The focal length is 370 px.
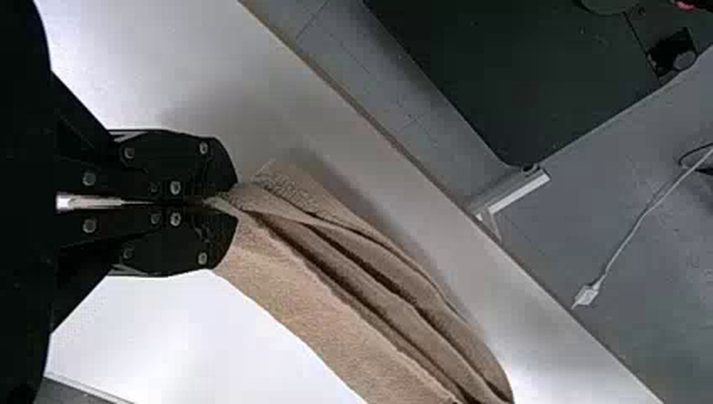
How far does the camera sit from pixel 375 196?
11.22 inches

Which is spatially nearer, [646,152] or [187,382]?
[187,382]

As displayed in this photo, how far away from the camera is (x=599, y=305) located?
1572 millimetres

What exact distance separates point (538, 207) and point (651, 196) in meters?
0.362

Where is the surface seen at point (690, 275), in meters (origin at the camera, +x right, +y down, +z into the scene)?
(1.295, 0.295, 1.429)

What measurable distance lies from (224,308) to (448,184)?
96.2 centimetres

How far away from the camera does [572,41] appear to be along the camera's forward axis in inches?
25.26

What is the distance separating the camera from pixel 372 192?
28.4 cm

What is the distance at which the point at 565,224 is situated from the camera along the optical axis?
131.3cm

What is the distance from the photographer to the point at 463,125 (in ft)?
3.609

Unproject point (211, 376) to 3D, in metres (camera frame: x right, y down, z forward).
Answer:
(-0.203, 0.236, 0.487)

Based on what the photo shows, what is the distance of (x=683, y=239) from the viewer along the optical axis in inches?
52.00

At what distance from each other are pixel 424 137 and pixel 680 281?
1248mm

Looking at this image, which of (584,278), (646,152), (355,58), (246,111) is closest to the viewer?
(246,111)

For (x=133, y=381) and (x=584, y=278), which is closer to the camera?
(x=133, y=381)

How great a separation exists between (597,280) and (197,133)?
1657 millimetres

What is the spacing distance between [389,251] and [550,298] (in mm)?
177

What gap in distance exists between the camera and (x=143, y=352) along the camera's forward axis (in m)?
0.460

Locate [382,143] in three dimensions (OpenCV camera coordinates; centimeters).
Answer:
(1.5, -4.0, 26.1)

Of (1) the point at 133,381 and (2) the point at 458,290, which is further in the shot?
(1) the point at 133,381

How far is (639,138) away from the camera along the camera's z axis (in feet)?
3.600

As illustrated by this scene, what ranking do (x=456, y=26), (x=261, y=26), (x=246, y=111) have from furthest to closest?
(x=456, y=26)
(x=246, y=111)
(x=261, y=26)

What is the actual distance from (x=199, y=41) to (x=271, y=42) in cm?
4.5
